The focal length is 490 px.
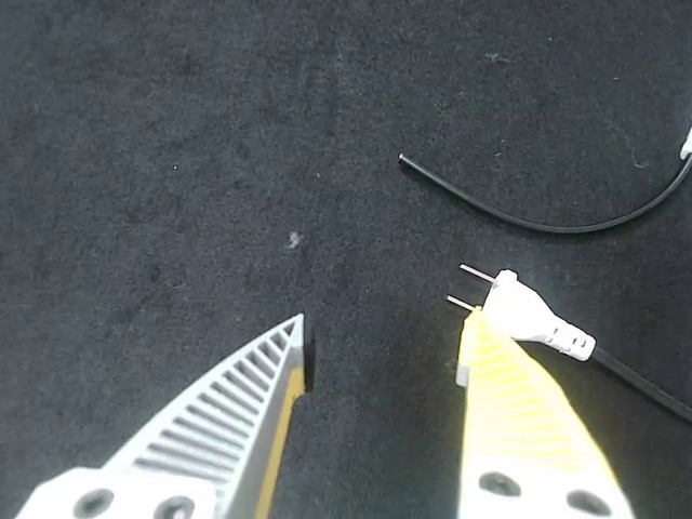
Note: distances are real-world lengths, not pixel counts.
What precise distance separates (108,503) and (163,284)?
0.115 meters

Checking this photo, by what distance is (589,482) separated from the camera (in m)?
0.074

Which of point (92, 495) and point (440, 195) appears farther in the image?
point (440, 195)

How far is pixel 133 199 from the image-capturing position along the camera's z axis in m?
0.189

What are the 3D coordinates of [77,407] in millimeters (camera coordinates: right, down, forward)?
(-90, 53, 171)

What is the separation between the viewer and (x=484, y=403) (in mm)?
98

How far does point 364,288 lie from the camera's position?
0.591 feet

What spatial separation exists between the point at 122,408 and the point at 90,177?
8.8 cm

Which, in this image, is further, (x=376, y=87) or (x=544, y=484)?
(x=376, y=87)

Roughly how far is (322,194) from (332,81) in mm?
49

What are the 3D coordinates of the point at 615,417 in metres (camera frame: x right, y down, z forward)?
(0.097, 0.057, 0.169)

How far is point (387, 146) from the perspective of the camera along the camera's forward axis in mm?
194

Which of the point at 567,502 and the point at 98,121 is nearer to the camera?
the point at 567,502

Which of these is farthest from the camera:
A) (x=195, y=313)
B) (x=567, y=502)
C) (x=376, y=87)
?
(x=376, y=87)

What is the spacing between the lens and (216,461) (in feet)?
0.272

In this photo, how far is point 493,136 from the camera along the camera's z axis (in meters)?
0.195

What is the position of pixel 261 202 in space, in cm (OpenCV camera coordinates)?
(-2.8, -1.9, 18.9)

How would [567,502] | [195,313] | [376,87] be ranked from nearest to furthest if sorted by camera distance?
1. [567,502]
2. [195,313]
3. [376,87]

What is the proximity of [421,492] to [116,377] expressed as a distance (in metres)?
0.112

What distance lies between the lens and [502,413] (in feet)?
0.311

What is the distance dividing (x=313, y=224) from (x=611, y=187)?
116 mm

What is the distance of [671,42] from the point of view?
20.6 centimetres

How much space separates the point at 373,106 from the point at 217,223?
0.255 feet
